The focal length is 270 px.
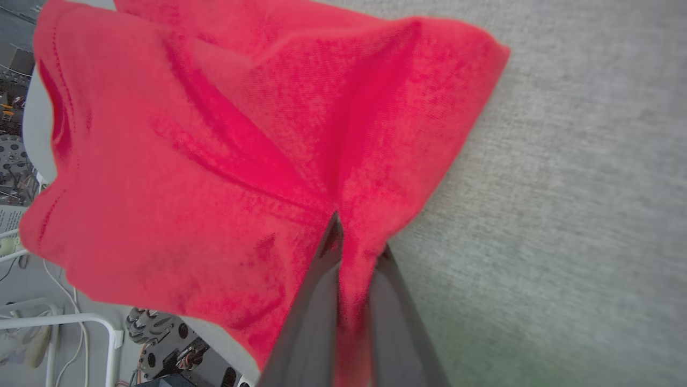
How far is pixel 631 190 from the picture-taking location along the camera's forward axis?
0.073m

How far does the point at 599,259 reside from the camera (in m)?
0.075

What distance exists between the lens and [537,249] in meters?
0.082

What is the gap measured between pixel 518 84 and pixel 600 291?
0.069 metres

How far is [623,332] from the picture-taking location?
0.072 m

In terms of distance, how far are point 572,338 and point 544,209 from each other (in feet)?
0.132

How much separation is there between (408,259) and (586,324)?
56 mm

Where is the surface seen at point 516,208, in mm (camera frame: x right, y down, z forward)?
(57, 5, 85)

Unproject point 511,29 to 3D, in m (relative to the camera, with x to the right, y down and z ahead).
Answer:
(0.058, -0.056, 0.088)

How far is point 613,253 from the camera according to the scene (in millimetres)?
74

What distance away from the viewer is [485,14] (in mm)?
92

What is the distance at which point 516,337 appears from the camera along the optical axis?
0.084m

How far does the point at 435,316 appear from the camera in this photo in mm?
95

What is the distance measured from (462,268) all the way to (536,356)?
3.4 centimetres
